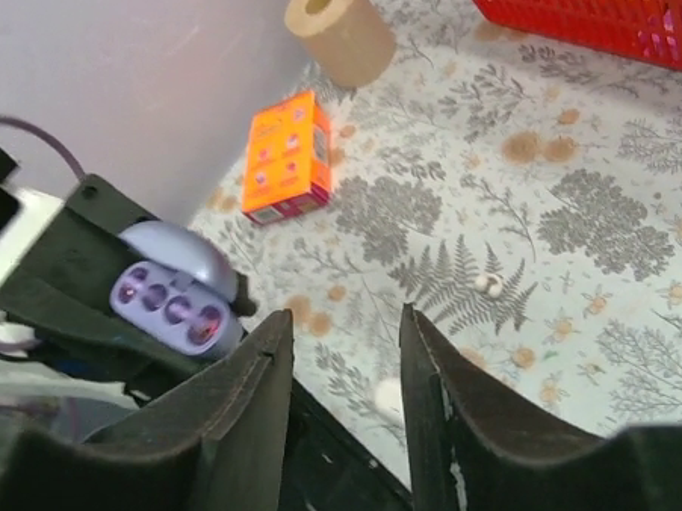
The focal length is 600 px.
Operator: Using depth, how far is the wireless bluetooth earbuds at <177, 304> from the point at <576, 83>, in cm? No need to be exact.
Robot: My estimate is 51 centimeters.
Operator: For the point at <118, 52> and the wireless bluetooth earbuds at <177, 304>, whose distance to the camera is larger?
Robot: The point at <118, 52> is farther.
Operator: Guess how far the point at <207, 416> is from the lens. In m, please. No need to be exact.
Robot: 0.08 meters or so.
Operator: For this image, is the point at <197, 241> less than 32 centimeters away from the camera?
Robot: yes
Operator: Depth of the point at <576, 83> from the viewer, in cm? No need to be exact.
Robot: Roughly 60 centimeters.
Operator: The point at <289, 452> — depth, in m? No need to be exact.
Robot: Somewhere near 0.61 meters.
